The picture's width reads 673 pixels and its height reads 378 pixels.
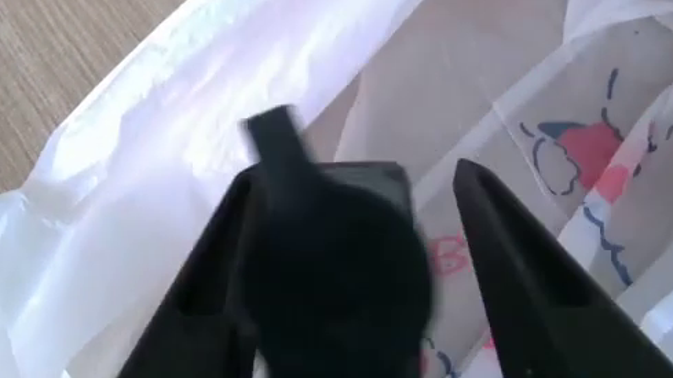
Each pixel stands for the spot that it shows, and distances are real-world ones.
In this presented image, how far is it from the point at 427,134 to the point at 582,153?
2.49 inches

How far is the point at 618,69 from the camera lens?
0.197 metres

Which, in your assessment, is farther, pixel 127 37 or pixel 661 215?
pixel 127 37

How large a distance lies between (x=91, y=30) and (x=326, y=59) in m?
0.131

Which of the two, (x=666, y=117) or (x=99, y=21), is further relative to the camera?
(x=99, y=21)

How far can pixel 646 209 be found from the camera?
6.77 inches

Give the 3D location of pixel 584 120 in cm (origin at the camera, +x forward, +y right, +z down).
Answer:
(19.2, 10.5, -2.9)

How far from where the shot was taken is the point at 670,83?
0.185m

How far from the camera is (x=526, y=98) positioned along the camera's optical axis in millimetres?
199

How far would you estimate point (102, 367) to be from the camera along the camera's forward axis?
166 mm

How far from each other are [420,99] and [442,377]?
114 millimetres

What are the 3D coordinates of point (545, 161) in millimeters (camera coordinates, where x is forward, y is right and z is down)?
(187, 86, -11)

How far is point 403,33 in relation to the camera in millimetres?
199

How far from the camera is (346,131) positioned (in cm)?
19.5

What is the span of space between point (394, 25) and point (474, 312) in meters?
0.121

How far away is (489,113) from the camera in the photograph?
0.198 metres

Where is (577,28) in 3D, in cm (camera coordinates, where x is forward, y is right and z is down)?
(20.5, 10.8, -7.2)

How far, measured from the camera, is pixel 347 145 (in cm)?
19.4

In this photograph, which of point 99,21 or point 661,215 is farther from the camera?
point 99,21

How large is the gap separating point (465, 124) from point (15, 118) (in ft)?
0.693

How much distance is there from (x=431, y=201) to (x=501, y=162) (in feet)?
0.111
